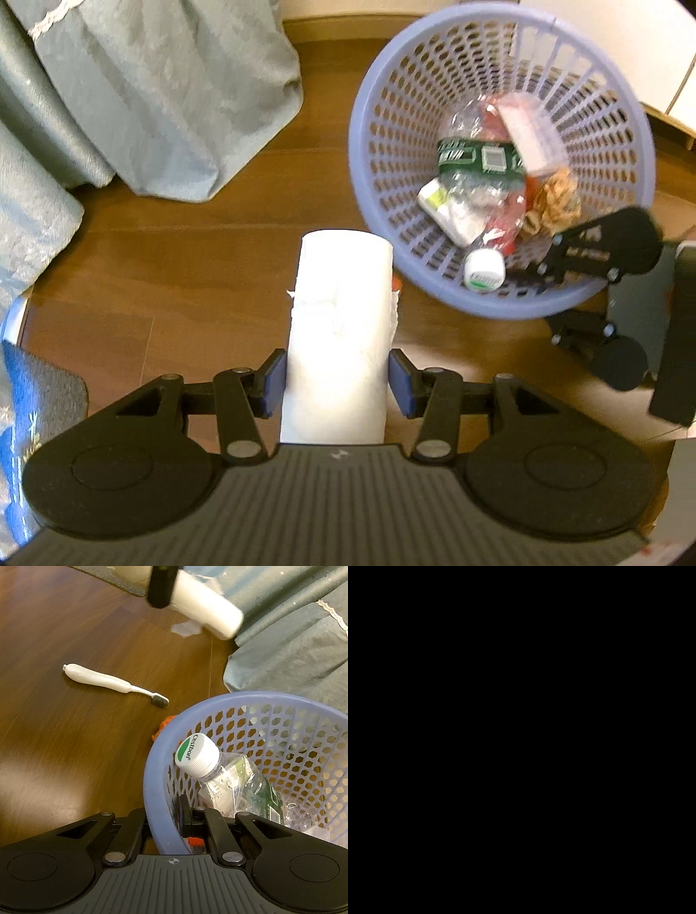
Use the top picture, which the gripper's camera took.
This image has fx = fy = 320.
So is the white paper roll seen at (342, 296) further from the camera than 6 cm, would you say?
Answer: yes
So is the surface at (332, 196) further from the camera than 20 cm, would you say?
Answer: yes
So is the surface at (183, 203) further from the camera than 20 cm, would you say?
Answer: yes
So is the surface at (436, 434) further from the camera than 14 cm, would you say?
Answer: no
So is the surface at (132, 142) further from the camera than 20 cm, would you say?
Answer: yes
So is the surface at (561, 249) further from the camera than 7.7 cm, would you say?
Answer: yes
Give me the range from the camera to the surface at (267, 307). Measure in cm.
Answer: approx. 38.2 cm
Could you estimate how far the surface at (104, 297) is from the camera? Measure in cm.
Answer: approx. 43.0 cm
